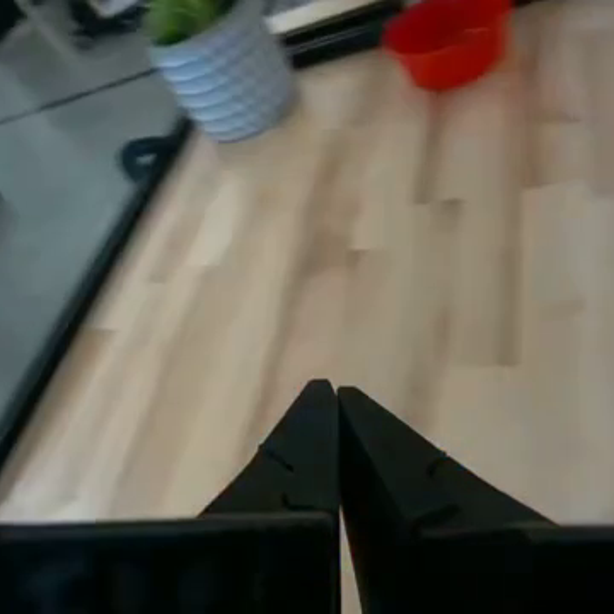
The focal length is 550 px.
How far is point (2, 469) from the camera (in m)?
0.472
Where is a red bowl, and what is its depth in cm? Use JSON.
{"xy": [440, 65], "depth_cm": 51.7}
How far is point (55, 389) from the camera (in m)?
0.508
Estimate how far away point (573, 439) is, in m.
0.293
